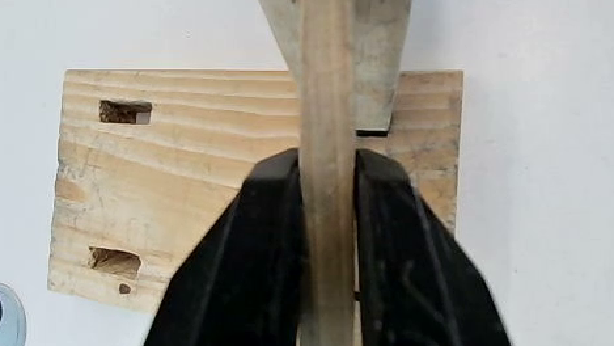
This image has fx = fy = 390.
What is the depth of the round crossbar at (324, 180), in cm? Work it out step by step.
Real size ≈ 1.0 cm
Edge pixels: (302, 180), (353, 180)
Size in the image = 353 - 302 = 51 px
Depth = focal length × real size / size in the image = 390 × 1.0 / 51 = 7.6 cm
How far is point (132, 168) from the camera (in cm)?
17.1
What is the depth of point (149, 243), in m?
0.167
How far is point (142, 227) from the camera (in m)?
0.169
